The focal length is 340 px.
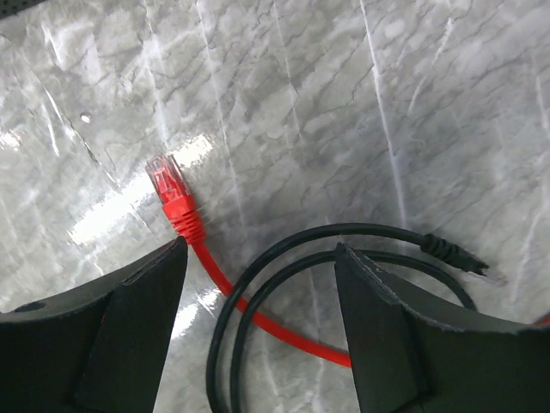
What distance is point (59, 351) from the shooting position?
6.3 cm

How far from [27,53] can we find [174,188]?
93 millimetres

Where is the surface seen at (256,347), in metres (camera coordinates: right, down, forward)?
(-0.009, 0.073, 0.178)

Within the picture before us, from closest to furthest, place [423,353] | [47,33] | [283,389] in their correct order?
[423,353], [47,33], [283,389]

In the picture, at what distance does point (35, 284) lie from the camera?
0.171 meters

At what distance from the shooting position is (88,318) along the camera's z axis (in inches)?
2.86

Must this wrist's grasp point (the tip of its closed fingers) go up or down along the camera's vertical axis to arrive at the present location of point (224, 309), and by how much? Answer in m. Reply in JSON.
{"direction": "down", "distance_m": 0.032}

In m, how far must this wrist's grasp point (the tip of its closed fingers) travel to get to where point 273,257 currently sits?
0.019

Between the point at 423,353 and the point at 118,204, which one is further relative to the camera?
the point at 118,204

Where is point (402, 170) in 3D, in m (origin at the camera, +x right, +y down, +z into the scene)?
(0.063, -0.019, 0.164)

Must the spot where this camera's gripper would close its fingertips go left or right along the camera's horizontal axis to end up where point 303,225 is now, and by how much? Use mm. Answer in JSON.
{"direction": "right", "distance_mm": 21}

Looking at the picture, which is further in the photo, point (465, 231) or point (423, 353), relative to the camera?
point (465, 231)

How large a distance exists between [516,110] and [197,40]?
156 mm

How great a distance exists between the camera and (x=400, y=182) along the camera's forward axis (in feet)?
0.543

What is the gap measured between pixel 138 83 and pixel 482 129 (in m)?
0.166

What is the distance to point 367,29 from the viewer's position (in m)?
0.155

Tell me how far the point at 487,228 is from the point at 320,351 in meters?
0.106

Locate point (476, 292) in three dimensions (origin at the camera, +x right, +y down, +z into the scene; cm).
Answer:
(10.6, 4.4, 17.4)

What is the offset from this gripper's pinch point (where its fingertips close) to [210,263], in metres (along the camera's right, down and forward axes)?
(-0.025, 0.009, 0.014)

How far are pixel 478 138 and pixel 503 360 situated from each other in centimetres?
14.6

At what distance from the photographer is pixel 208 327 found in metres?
0.176

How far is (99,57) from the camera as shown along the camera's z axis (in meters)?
0.155

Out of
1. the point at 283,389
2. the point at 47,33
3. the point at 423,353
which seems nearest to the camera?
the point at 423,353

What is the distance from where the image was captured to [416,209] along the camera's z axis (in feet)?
0.549

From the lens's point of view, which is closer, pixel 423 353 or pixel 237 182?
pixel 423 353

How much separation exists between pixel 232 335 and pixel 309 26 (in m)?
0.157

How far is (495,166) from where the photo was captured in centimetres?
16.5
